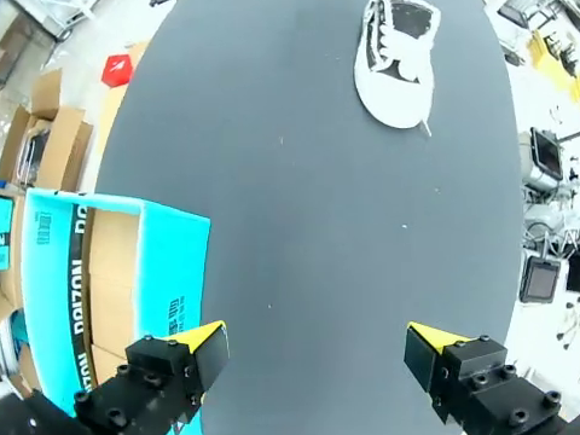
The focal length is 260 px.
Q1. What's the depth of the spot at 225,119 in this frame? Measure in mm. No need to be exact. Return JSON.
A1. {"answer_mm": 321}

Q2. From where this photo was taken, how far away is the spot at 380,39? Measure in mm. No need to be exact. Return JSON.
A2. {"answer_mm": 252}

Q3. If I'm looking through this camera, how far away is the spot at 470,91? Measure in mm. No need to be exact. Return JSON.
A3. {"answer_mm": 307}

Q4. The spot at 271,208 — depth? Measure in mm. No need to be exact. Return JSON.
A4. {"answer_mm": 306}

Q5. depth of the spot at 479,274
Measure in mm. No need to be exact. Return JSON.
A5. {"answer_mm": 284}

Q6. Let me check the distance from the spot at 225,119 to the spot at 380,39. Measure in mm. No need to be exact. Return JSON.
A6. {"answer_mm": 228}

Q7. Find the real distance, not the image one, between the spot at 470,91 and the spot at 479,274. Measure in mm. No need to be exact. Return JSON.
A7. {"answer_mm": 300}

